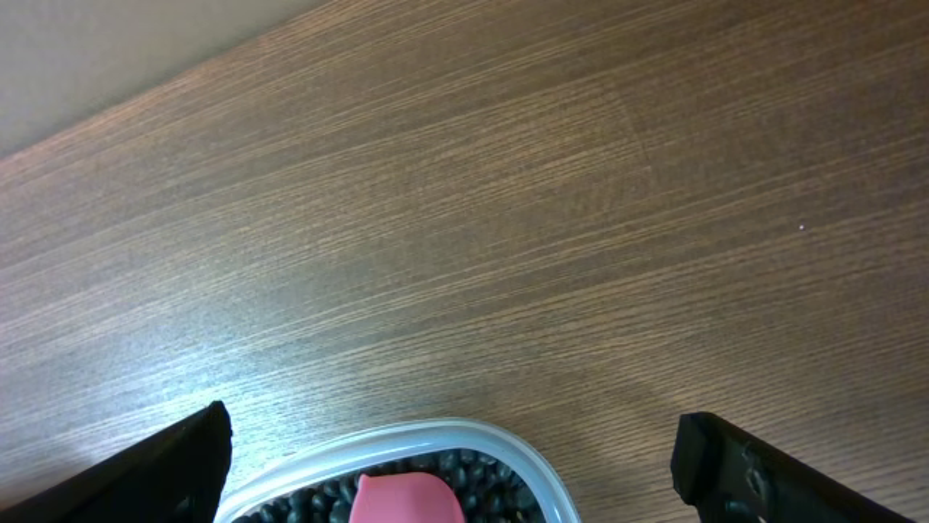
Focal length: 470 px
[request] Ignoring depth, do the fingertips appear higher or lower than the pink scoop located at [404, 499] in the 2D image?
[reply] higher
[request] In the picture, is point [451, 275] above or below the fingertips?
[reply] above
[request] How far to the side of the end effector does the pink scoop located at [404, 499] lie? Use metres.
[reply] 0.02 left
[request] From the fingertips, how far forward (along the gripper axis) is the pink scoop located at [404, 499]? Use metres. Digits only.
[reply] 0.06
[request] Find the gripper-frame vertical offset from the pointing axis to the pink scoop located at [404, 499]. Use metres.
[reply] 0.09 down
